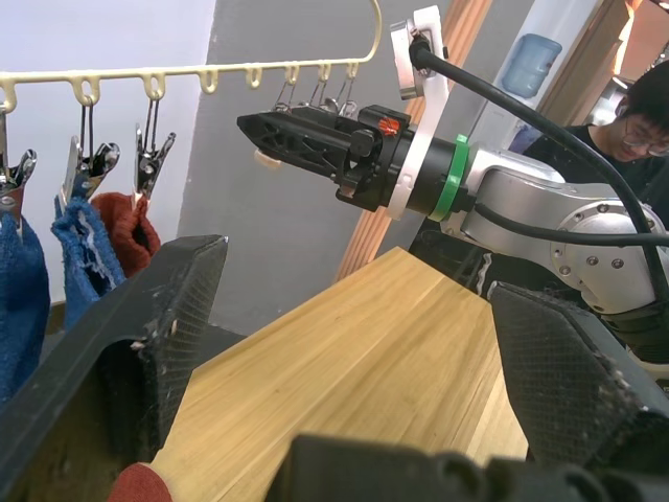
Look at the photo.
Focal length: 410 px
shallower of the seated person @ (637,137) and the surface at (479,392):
The surface at (479,392)
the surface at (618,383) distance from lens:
0.06 metres
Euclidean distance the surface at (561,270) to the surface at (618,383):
0.20 metres
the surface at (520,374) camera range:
0.09 metres
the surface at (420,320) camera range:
0.56 metres
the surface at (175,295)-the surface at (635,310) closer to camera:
The surface at (175,295)
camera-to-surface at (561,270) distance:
0.24 metres
